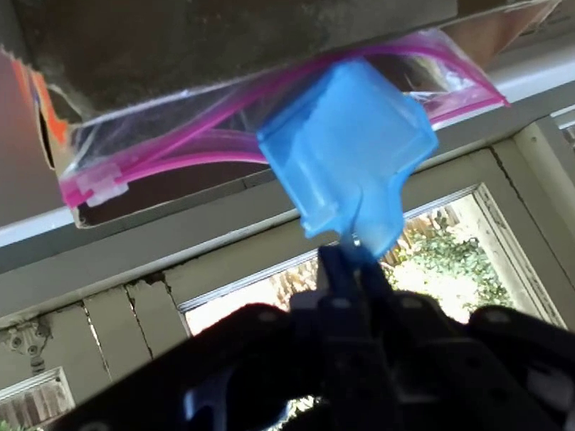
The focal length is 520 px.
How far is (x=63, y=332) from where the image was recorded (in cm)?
56.5

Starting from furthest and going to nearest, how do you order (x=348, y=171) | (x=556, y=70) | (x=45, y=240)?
(x=45, y=240), (x=556, y=70), (x=348, y=171)

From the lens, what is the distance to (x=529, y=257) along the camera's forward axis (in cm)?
77.5

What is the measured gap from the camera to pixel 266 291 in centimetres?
68.0

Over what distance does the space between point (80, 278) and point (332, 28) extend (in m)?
0.441

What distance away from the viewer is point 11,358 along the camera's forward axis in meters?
0.541

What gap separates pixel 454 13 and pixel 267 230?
476 mm

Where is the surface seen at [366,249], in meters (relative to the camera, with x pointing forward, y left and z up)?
(0.158, -0.023, -0.010)

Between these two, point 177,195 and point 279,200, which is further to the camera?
point 279,200

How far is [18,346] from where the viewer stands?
545mm

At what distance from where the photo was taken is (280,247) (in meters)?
0.674

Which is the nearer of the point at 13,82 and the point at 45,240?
the point at 13,82

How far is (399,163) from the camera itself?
15.8 centimetres

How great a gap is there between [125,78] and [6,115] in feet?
0.682

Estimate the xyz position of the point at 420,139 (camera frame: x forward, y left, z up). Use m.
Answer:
(0.158, -0.039, 0.022)

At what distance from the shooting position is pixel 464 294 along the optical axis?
0.796 meters

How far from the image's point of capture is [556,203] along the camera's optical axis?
0.806 m

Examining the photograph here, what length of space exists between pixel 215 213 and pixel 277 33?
43.9cm

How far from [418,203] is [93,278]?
0.452 m

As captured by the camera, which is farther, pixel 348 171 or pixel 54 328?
pixel 54 328

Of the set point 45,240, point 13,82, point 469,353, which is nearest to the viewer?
point 469,353

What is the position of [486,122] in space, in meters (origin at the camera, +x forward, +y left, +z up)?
(0.769, -0.280, 0.132)
